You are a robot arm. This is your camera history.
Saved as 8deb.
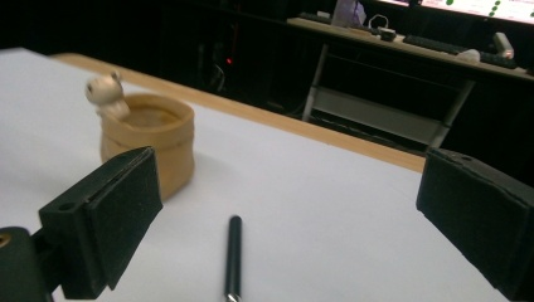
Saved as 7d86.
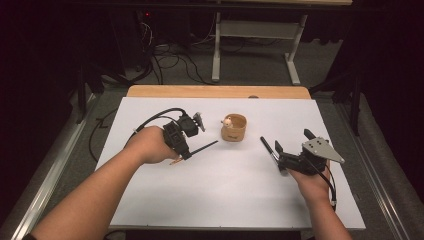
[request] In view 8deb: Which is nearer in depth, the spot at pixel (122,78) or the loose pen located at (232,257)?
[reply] The loose pen located at (232,257).
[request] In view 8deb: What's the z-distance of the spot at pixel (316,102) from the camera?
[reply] 170.0cm.
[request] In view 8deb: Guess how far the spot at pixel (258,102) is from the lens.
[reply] 177.1cm.
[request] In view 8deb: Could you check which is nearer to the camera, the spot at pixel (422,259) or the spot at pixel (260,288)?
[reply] The spot at pixel (260,288).
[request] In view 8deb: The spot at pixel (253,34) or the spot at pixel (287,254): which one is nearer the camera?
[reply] The spot at pixel (287,254).
